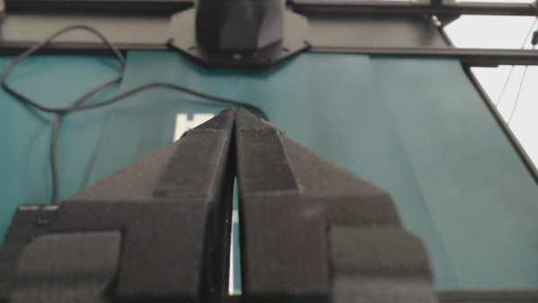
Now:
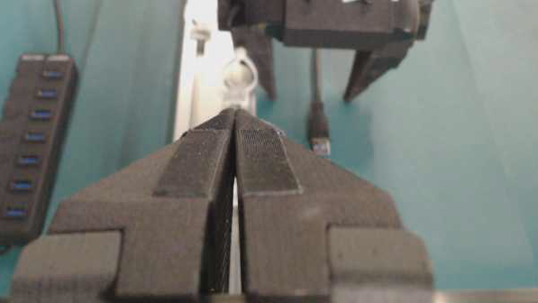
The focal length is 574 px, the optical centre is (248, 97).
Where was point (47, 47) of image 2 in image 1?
[42, 199]
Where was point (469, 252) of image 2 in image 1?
out of view
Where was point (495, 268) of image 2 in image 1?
out of view
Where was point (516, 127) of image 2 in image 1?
[472, 261]
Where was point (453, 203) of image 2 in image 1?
out of view
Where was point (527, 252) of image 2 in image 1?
out of view
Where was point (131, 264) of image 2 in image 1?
on the gripper
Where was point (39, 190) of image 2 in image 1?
out of view
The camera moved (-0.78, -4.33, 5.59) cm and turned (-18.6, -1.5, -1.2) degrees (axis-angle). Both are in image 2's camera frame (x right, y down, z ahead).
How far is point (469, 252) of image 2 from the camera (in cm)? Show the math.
Match in image 1: out of view, so can't triangulate
Depth ≈ 39.6 cm
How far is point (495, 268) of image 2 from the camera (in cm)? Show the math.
Match in image 1: out of view, so can't triangulate
Depth ≈ 38.8 cm
